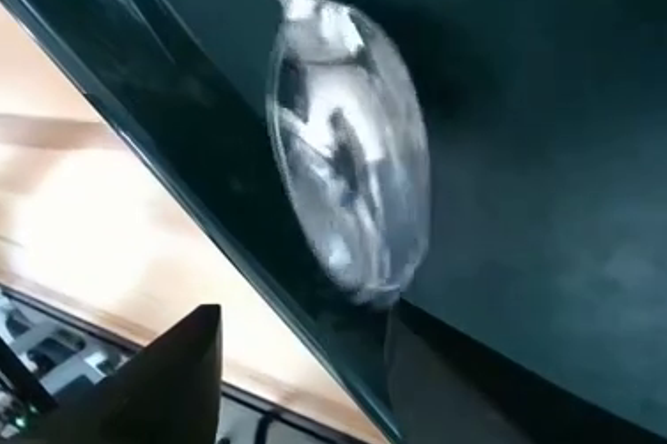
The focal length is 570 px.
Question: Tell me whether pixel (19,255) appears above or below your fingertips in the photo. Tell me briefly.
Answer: In the photo, pixel (19,255) is above the fingertips.

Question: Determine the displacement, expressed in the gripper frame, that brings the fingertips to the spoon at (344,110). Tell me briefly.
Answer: 0.006 metres to the right, 0.040 metres up and 0.006 metres forward.

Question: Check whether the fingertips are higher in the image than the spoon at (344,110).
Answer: No.

